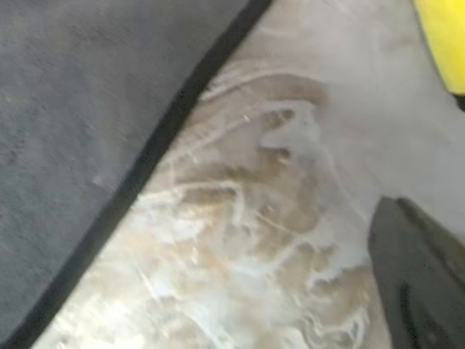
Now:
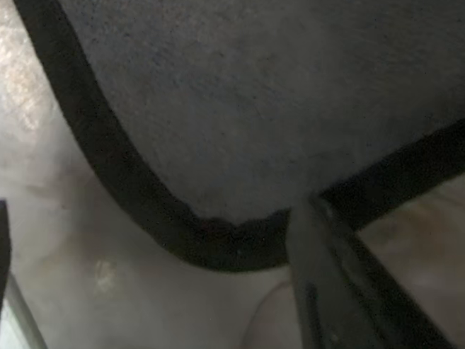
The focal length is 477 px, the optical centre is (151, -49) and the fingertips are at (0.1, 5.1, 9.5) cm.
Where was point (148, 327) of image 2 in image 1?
out of view
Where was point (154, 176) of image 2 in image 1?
out of view
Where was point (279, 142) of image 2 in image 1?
[11, 287]
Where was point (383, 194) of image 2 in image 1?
[73, 278]
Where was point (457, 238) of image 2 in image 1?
[121, 277]
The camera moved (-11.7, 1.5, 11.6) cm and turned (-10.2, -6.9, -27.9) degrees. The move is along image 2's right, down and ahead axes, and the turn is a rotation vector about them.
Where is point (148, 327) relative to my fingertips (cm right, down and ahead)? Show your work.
In image 1: out of view, so can't triangulate
Depth ≈ 12.0 cm
Right of the camera ≈ -0.1 cm
Down from the camera ≈ 8.8 cm
Offset = (right, down, depth) - fingertips = (-0.1, 8.8, 12.0) - (0.1, 5.1, 9.5) = (-0.2, 3.7, 2.5) cm
Would the fingertips close on that exact spot? no
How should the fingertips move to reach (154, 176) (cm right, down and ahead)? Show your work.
In image 1: out of view, so can't triangulate
Depth ≈ 12.2 cm
Right of the camera ≈ 0.1 cm
Down from the camera ≈ 5.4 cm
Offset = (right, down, depth) - fingertips = (0.1, 5.4, 12.2) - (0.1, 5.1, 9.5) = (0.0, 0.3, 2.7) cm
Would the fingertips close on that exact spot? no
